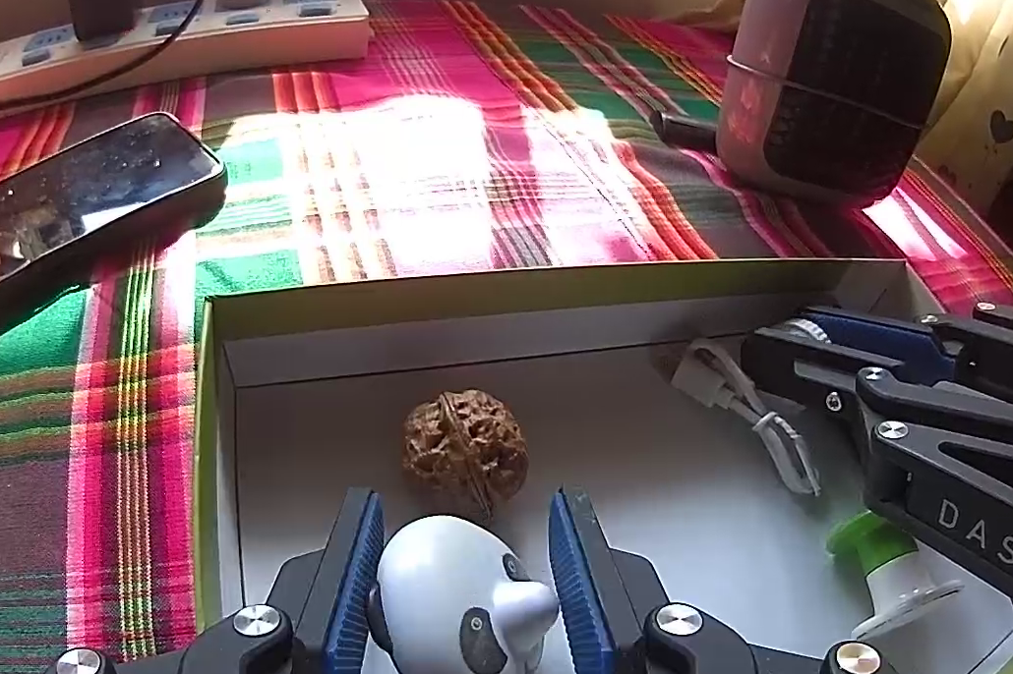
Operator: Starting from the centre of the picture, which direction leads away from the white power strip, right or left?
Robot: right
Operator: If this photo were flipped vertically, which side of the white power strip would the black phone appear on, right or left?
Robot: left
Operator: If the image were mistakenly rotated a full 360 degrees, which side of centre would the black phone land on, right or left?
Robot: left
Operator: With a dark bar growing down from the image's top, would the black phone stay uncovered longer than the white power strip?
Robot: yes
